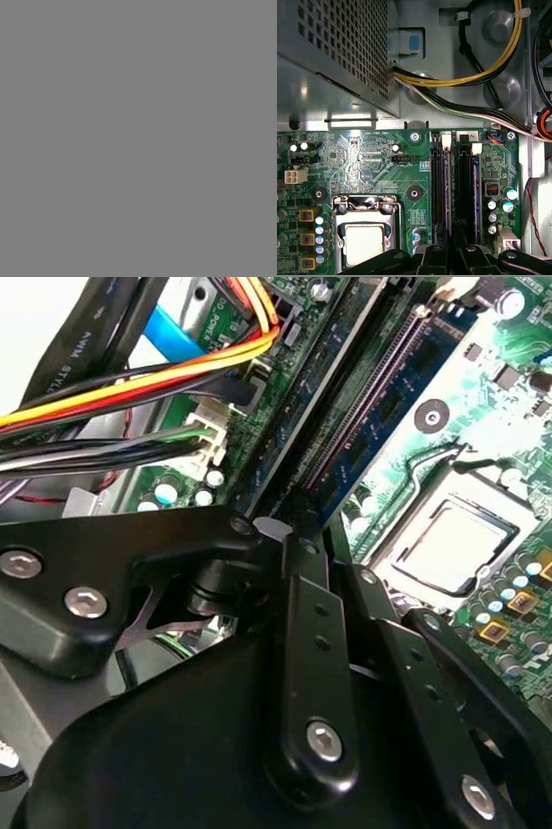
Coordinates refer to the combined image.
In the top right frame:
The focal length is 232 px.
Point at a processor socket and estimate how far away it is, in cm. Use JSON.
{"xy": [363, 238], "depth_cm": 17.2}
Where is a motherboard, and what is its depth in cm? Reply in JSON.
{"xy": [366, 162], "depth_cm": 17.8}
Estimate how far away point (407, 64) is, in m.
0.19
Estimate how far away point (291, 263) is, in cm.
17.9
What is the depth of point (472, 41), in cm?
18.6
